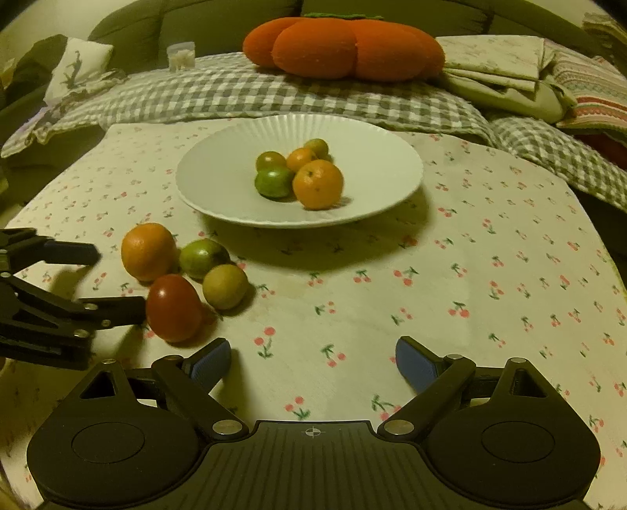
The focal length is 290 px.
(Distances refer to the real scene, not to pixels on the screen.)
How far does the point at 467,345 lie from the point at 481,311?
0.030 meters

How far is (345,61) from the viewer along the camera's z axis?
1.105ft

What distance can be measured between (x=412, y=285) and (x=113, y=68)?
1.366m

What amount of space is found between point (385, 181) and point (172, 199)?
0.656ft

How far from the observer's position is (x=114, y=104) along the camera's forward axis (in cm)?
43.2

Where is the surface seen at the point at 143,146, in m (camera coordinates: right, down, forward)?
(-0.262, -0.191, 0.364)

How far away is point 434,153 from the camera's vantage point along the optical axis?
0.322 m

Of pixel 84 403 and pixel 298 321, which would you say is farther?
pixel 298 321

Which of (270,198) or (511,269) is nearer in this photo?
(511,269)

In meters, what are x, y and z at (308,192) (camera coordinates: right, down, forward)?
(-0.004, -0.054, 0.196)

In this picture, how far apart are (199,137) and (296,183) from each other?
262 mm

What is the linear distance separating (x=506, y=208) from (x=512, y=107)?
0.336 m

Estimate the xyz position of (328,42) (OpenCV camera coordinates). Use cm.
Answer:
(2.1, -32.3, 31.9)

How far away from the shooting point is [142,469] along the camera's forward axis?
38 millimetres

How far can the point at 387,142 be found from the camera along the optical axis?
0.864 ft

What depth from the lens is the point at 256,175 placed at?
265mm

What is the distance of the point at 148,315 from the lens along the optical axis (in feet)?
0.477

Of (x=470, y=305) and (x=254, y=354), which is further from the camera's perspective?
(x=470, y=305)

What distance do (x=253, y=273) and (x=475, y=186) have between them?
0.843 feet

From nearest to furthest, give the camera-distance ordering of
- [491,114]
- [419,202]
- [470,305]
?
[470,305]
[419,202]
[491,114]

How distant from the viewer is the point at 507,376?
0.068 m

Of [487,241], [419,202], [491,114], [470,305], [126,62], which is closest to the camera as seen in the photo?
[470,305]

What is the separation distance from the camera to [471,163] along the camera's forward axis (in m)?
0.312
